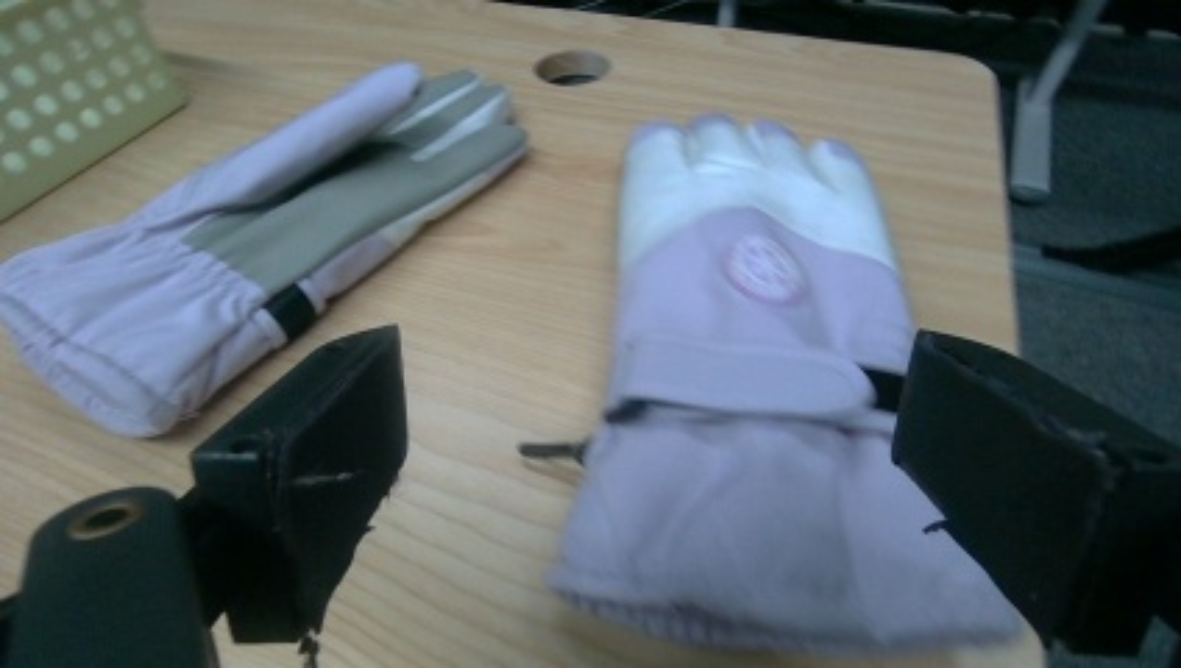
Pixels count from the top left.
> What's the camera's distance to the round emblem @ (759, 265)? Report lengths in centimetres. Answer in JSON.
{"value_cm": 20.9}
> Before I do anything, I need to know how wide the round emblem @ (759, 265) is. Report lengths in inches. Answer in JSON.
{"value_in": 1.0}
